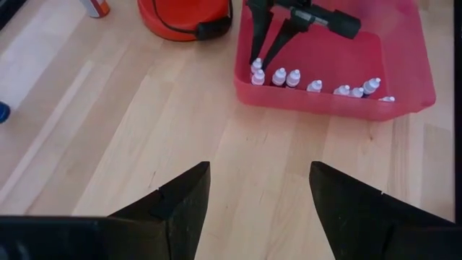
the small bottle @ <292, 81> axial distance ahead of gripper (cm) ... 23
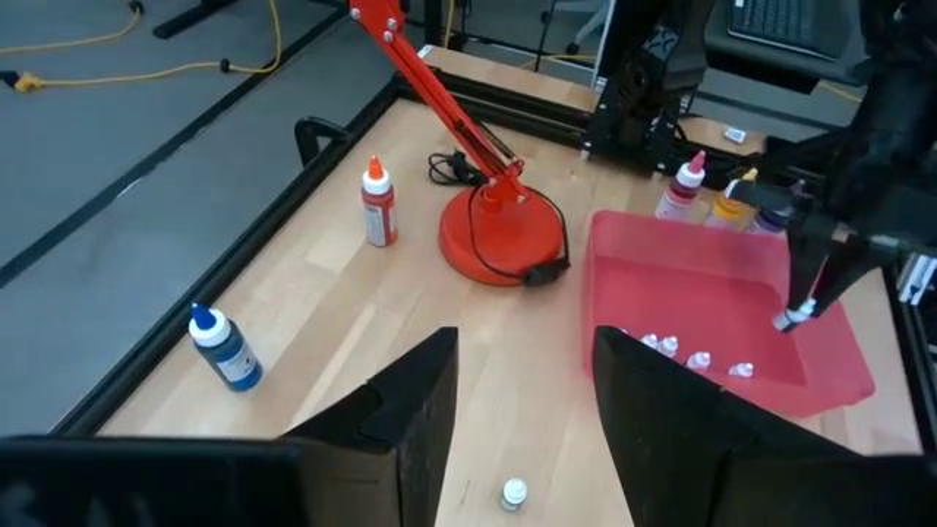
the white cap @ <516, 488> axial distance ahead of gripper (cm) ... 20
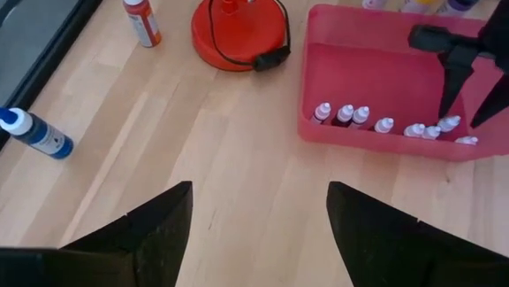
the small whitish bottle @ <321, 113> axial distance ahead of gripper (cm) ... 27
